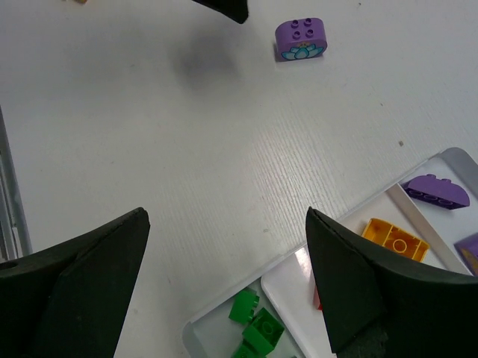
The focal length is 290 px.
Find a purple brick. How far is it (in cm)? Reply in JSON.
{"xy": [301, 39], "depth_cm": 35.6}
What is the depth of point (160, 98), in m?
0.401
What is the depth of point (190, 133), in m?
0.385
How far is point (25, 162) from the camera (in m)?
0.401
